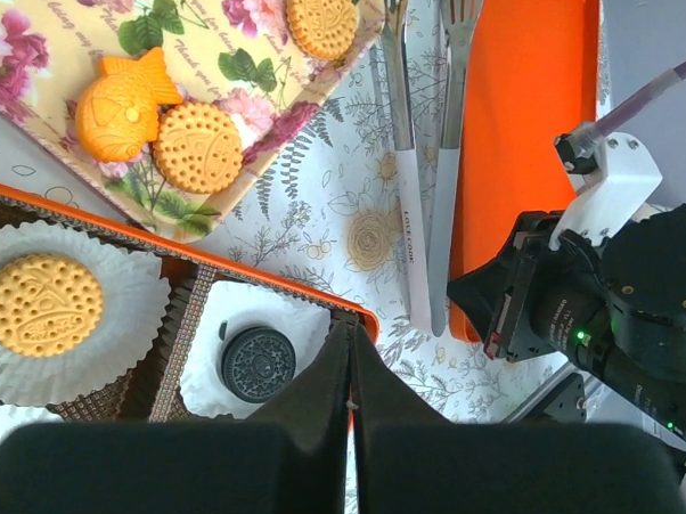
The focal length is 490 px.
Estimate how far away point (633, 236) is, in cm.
21.3
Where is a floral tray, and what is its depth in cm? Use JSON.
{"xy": [23, 41], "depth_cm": 21.6}
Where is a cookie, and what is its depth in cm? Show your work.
Pixel: (42, 301)
Endpoints: (42, 254), (42, 356)
Size in pixels = 356 - 254 = 102 px
Actual size ≈ 4.8 cm
Distance from the camera = focal length * actual size / size in pixels = 490 * 4.8 / 102 = 23.1 cm
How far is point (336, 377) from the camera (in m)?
0.10
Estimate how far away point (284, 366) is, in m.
0.31
